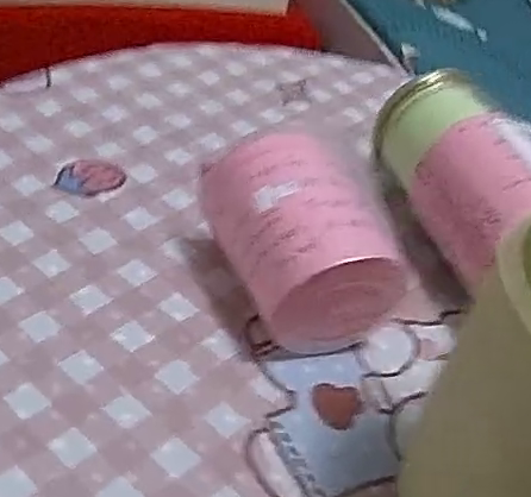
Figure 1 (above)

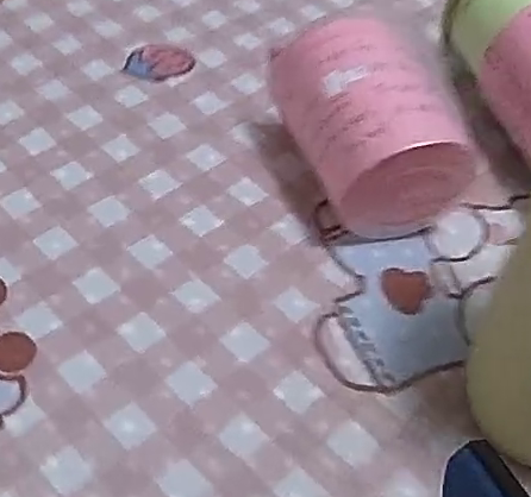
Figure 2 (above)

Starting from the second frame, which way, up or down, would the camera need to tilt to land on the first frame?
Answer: Up.
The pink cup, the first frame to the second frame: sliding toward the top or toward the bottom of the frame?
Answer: Toward the top.
